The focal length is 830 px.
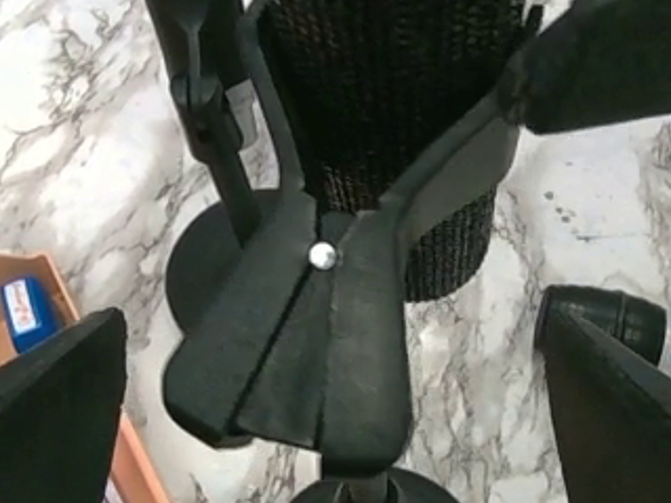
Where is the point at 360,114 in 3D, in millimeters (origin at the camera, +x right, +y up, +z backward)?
(4, 21, -125)

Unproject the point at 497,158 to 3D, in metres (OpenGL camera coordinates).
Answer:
(0.026, 0.015, -0.133)

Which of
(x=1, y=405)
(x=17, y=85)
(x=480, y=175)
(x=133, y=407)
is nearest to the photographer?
(x=1, y=405)

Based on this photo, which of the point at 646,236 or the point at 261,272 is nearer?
the point at 261,272

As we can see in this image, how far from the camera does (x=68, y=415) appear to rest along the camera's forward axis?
0.123m

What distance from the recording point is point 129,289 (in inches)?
18.97

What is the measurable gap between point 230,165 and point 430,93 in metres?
0.266

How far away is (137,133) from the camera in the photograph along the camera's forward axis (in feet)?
1.781

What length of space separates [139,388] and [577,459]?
0.354 metres

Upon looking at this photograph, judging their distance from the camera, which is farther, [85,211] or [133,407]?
[85,211]

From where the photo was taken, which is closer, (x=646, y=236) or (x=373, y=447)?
(x=373, y=447)

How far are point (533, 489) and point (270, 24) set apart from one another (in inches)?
13.39

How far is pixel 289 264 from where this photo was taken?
0.120 meters

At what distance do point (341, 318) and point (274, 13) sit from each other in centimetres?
4.6

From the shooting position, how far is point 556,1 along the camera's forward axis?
588 millimetres

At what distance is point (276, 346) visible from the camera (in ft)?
0.388

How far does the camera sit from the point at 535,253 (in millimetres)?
480

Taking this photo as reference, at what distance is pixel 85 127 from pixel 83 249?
0.096 metres

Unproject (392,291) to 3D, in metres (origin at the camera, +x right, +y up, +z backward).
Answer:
(0.008, -0.006, -0.116)

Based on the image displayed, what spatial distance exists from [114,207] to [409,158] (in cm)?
41.0

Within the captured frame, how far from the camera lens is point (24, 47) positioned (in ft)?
1.941

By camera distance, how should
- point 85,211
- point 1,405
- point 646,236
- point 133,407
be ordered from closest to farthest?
1. point 1,405
2. point 133,407
3. point 646,236
4. point 85,211

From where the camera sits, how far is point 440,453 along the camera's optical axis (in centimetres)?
42.1
